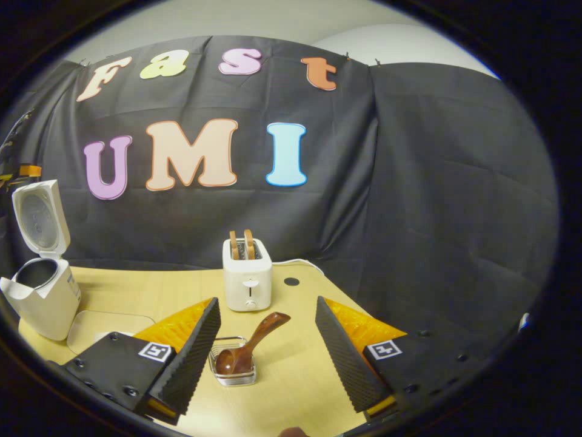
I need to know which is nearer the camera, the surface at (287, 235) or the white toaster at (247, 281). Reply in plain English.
Of the surface at (287, 235) and the white toaster at (247, 281), nearest the camera position is the white toaster at (247, 281).

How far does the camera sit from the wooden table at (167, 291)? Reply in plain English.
The photo places the wooden table at (167, 291) at a depth of 19.3 inches.

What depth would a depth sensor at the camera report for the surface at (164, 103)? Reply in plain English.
From the lens, the surface at (164, 103) is about 21.8 inches away.

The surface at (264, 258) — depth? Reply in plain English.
The surface at (264, 258) sits 19.2 inches from the camera.

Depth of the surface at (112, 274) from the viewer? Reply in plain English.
The distance from the camera to the surface at (112, 274) comes out to 18.9 inches.

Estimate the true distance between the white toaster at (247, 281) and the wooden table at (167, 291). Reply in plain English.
The estimated distance from the wooden table at (167, 291) to the white toaster at (247, 281) is 12.0 inches.

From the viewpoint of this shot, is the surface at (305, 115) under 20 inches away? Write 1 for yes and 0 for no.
0

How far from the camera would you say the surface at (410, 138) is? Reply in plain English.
The camera sees the surface at (410, 138) at a depth of 28.8 inches.

